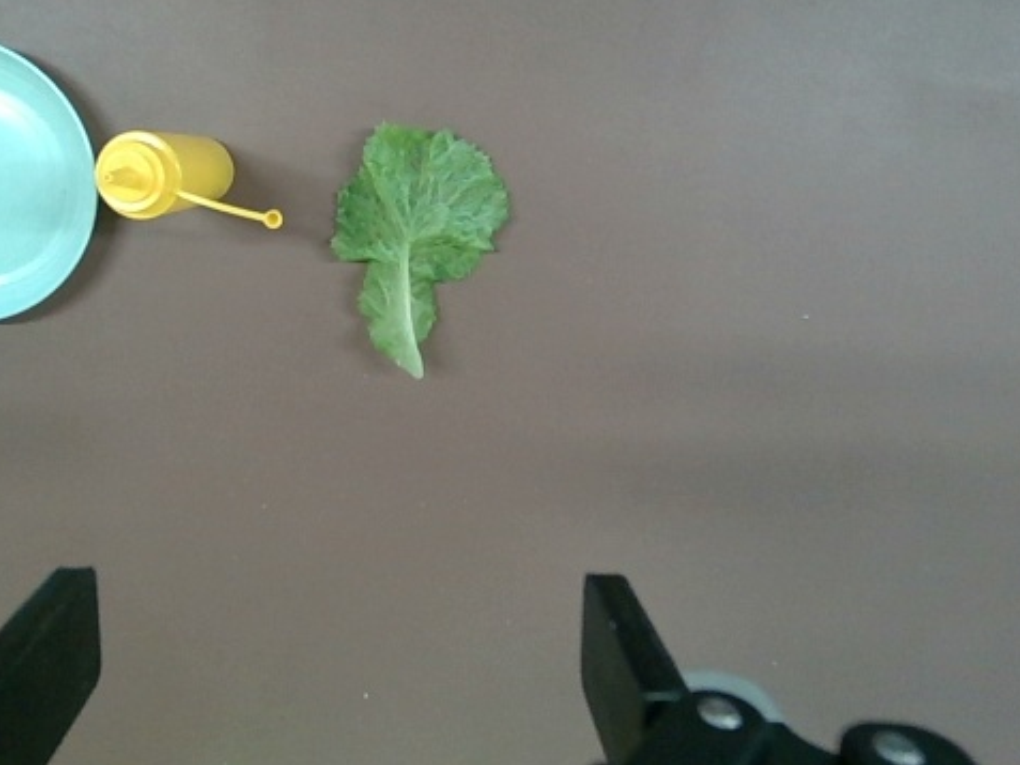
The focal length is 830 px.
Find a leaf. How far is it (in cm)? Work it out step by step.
Position in the image: (424, 204)
Endpoints: (363, 313), (460, 140)
Span in the image = √((460 - 363)² + (313 - 140)²) = 198 px
Actual span ≈ 13.8 cm
Depth = focal length · actual span / span in the image = 830 · 13.8 / 198 = 57.8 cm
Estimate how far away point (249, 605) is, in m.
0.645
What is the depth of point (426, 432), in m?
0.619
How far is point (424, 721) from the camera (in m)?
0.660
